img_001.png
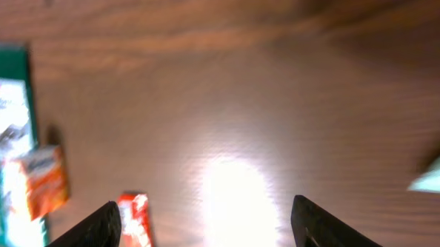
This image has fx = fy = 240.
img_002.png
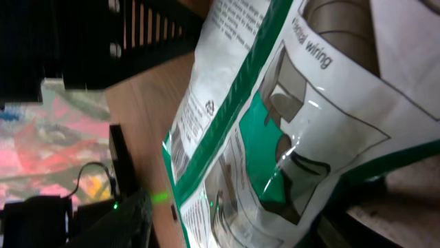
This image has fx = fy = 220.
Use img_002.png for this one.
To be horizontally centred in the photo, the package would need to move left.
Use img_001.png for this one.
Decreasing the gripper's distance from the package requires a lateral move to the left.
